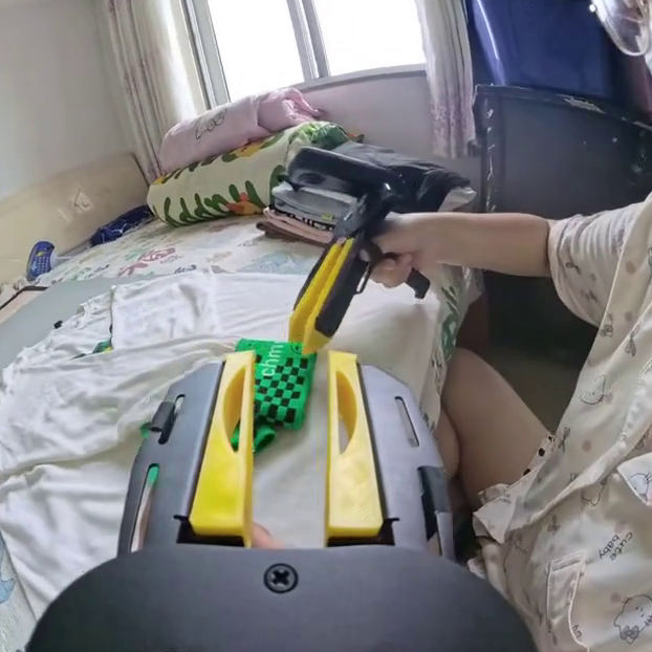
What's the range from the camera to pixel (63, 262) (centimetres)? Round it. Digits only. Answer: 262
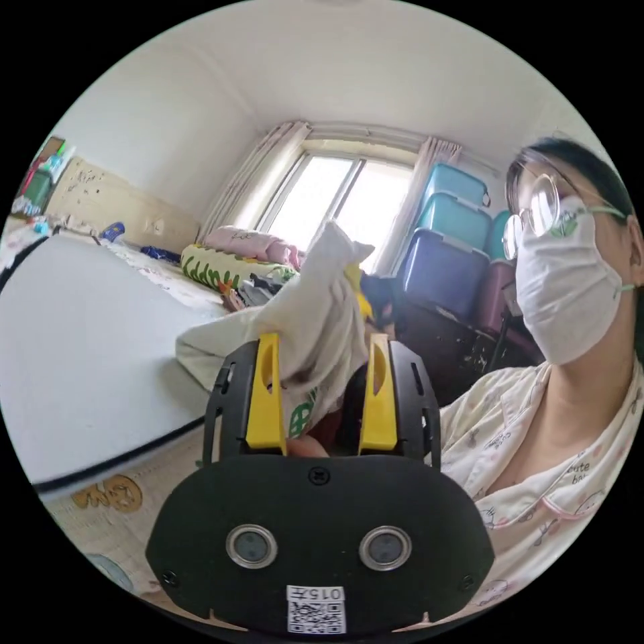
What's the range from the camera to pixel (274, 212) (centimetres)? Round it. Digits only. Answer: 354
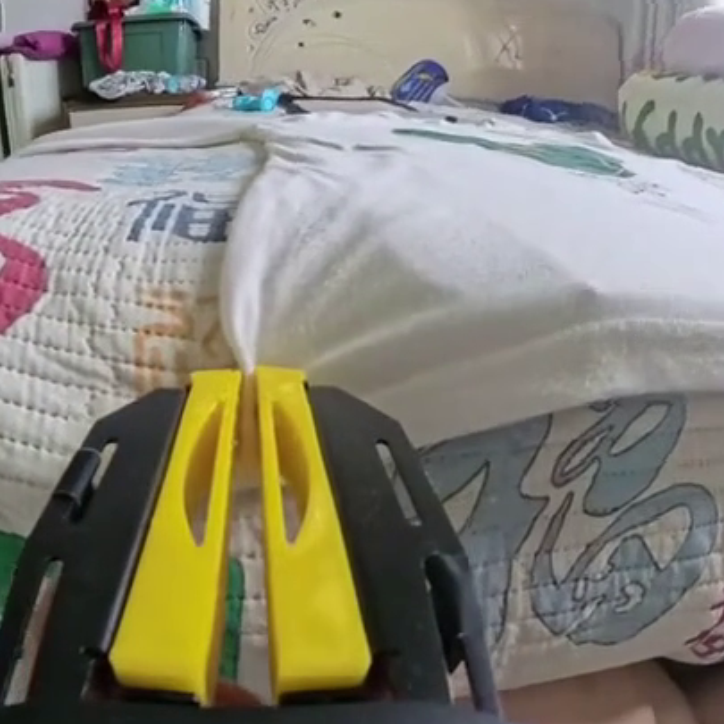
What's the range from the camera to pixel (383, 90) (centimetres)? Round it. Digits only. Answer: 383
